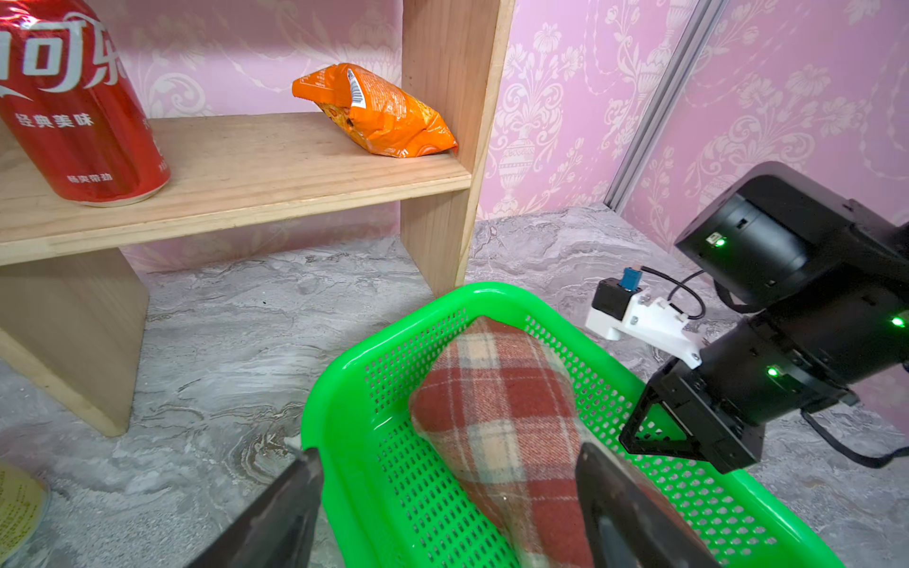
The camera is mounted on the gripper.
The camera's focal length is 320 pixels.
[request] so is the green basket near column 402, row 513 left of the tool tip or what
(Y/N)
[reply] Y.
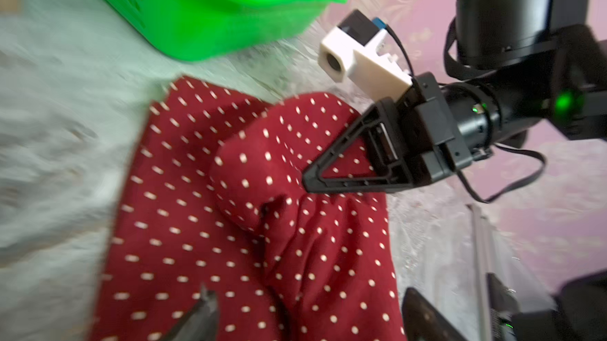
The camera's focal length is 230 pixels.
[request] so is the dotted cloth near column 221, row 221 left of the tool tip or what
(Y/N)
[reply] Y.
